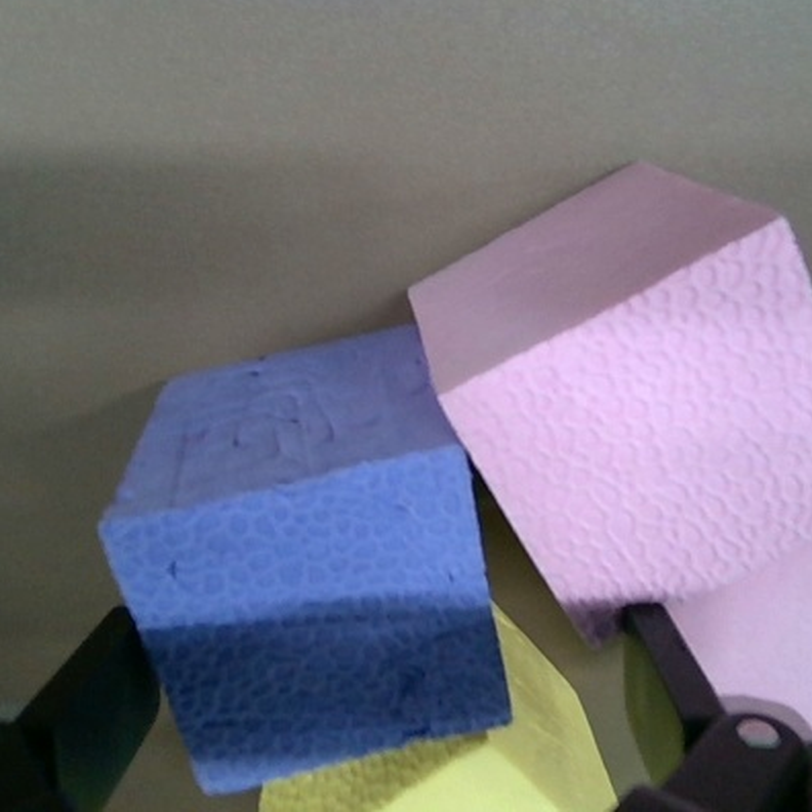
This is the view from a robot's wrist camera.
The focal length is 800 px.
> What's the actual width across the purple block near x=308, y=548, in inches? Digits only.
2.3
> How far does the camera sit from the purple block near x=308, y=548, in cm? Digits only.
12.7
